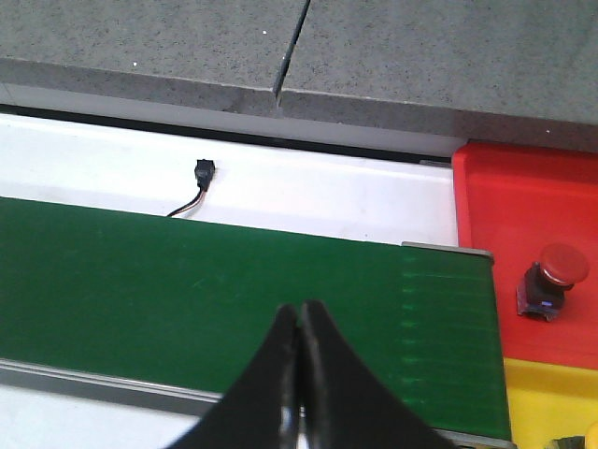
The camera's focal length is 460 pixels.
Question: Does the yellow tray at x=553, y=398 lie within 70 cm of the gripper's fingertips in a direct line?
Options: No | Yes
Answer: Yes

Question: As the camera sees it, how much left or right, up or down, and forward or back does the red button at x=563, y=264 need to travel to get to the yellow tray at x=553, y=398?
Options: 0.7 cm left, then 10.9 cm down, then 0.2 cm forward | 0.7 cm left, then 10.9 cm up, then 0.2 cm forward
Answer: 0.7 cm left, then 10.9 cm down, then 0.2 cm forward

